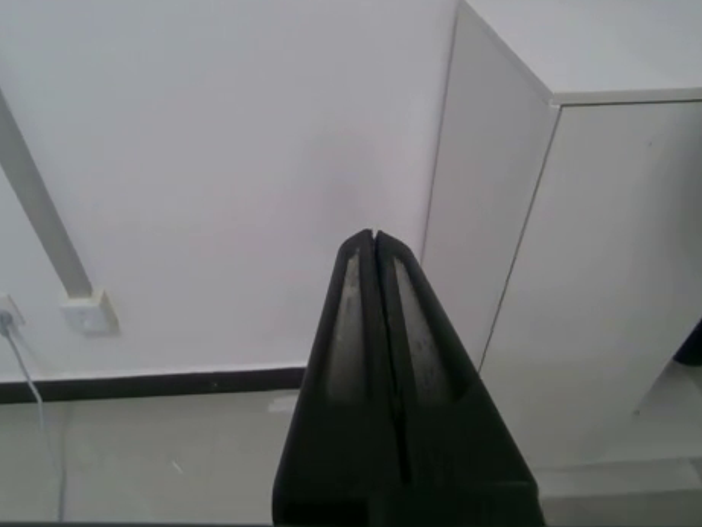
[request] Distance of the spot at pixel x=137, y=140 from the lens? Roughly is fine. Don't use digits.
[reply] twenty-four inches
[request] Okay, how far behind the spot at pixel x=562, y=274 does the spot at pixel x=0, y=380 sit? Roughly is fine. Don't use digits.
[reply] eighteen inches
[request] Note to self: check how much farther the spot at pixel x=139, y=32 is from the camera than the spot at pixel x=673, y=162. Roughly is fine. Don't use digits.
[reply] six inches
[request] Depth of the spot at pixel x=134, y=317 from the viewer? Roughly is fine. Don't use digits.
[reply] thirty-two inches
